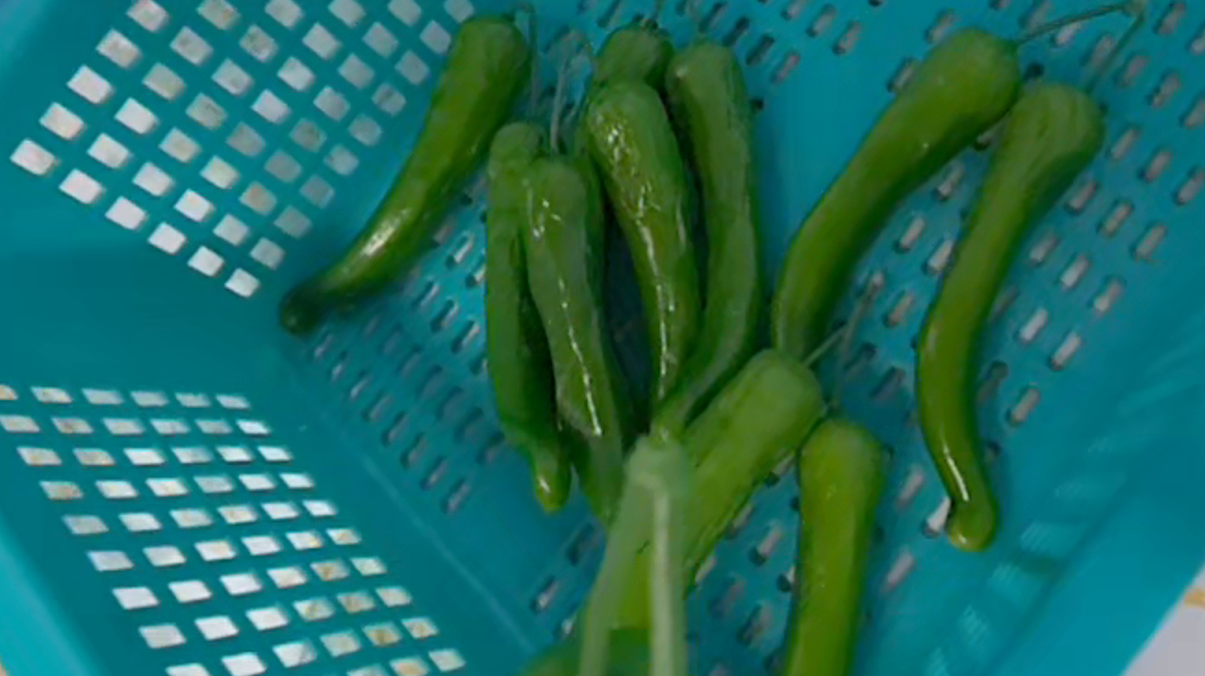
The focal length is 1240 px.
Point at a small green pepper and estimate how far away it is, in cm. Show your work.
Pixel: (1048, 137)
Opposite edges: (943, 484), (1052, 84)
Size in pixels = sqrt((1052 - 943)^2 + (484 - 84)^2) = 415 px
True size ≈ 9.3 cm
Distance from the camera = focal length * true size / size in pixels = 1240 * 9.3 / 415 = 27.8 cm
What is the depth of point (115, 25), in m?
0.312
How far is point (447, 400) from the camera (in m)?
0.350
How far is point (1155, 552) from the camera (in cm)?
17.9
